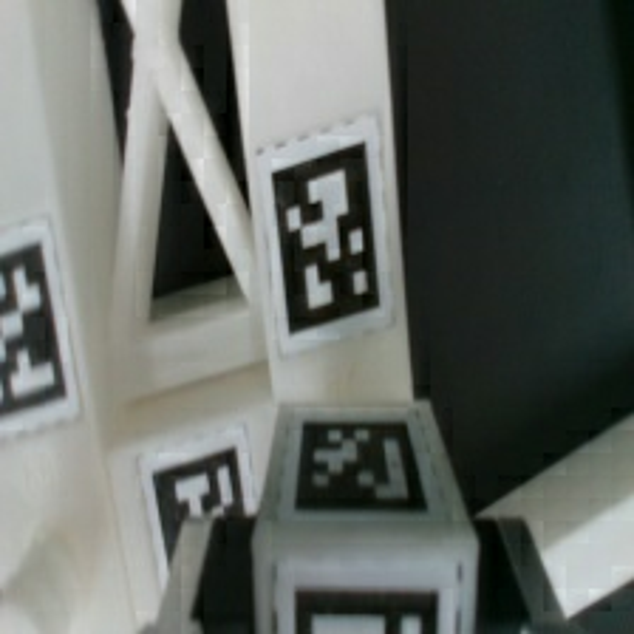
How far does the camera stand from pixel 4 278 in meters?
0.09

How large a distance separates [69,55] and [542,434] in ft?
0.64

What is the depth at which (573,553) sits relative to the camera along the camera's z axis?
176 mm

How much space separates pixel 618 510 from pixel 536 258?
2.49 inches

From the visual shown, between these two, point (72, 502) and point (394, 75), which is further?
point (394, 75)

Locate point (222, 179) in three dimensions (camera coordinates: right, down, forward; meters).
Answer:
(-0.022, -0.016, 0.098)

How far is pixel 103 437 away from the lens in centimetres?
9.7

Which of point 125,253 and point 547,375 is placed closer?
point 125,253

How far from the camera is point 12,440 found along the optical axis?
0.319 ft

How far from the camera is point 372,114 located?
86 mm

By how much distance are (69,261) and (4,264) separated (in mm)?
13

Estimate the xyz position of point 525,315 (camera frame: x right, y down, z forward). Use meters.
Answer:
(0.088, 0.001, 0.193)

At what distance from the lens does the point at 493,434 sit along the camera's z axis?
201mm

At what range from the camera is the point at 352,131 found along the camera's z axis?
8.7 cm

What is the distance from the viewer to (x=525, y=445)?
0.20 meters

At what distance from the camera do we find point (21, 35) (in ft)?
0.28

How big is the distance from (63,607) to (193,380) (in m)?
0.04

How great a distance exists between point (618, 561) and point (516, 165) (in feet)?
0.32

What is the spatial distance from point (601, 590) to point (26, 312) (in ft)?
0.66

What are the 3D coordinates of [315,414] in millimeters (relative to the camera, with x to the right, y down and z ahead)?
(-1, 11, 86)

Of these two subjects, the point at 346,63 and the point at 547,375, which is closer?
the point at 346,63
